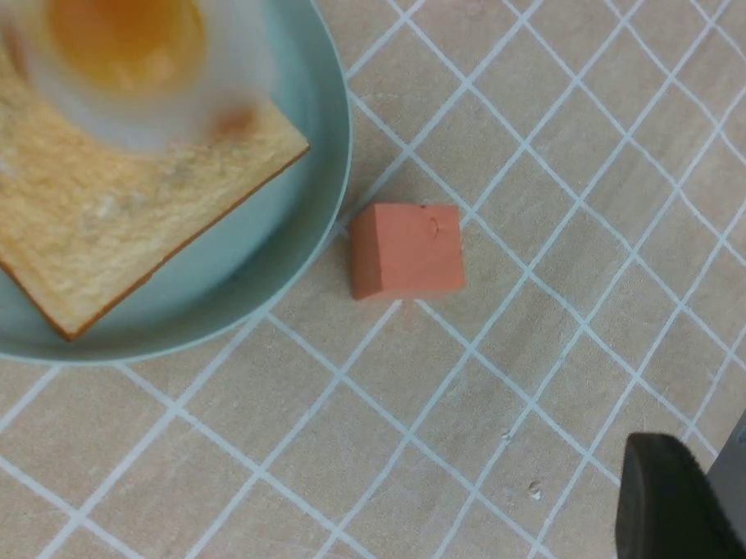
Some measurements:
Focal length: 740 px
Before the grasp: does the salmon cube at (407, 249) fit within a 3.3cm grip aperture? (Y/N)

N

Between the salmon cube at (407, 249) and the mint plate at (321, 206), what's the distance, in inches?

1.6in

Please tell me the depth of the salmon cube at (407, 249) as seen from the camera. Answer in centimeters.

28.9cm

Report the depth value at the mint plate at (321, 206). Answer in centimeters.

29.5cm

